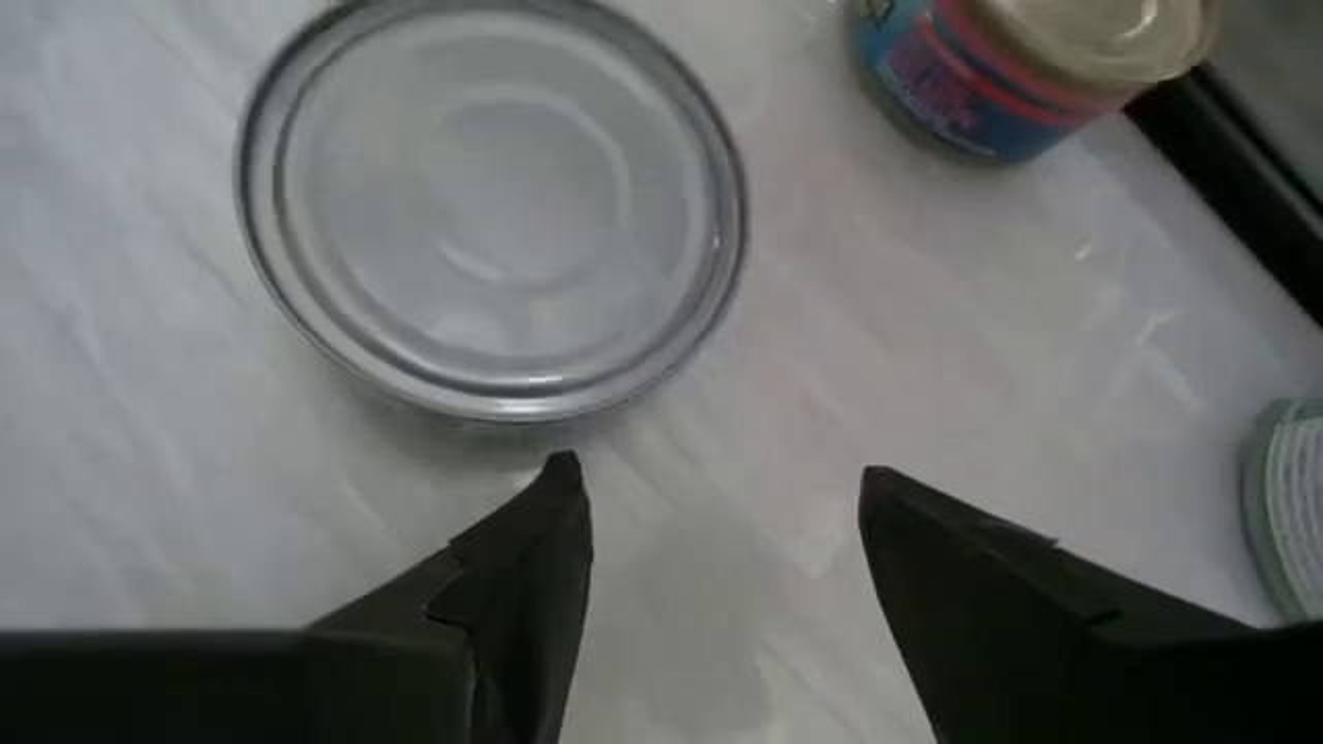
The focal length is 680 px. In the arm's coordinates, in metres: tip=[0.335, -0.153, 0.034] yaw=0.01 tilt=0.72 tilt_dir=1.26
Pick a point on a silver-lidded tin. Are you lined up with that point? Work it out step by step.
Silver-lidded tin: at (493, 207)
Going straight down, the gripper lands at: (668, 517)
Gap right in the picture ≈ -0.041 m
Gap up in the picture ≈ 0.052 m
Picture right, in the arm's axes = (cos(yaw), sin(yaw)) = (cos(0.01), sin(0.01)) = (1.000, 0.010)
Picture up, in the arm's axes = (-sin(yaw), cos(yaw)) = (-0.010, 1.000)
Move = gap right × picture right + gap up × picture up = -0.041 × (1.000, 0.010) + 0.052 × (-0.010, 1.000) = (-0.042, 0.052) m
Goal = tip + move = (0.335, -0.153) + (-0.042, 0.052) = (0.293, -0.101) m
Length of the move = √((-0.042)² + 0.052²) = 0.067 m
Lined up (within 0.02 m)? 0.067 ≥ 0.02, so no
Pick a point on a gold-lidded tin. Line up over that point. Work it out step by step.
Gold-lidded tin: at (1034, 60)
Going straight down, the gripper lands at: (668, 517)
Gap right in the picture ≈ 0.081 m
Gap up in the picture ≈ 0.107 m
Picture right, in the arm's axes = (cos(yaw), sin(yaw)) = (cos(0.01), sin(0.01)) = (1.000, 0.010)
Picture up, in the arm's axes = (-sin(yaw), cos(yaw)) = (-0.010, 1.000)
Move = gap right × picture right + gap up × picture up = 0.081 × (1.000, 0.010) + 0.107 × (-0.010, 1.000) = (0.080, 0.108) m
Goal = tip + move = (0.335, -0.153) + (0.080, 0.108) = (0.415, -0.045) m
Length of the move = √(0.080² + 0.108²) = 0.134 m
Lined up to begin with (within 0.02 m)? 0.134 ≥ 0.02, so no
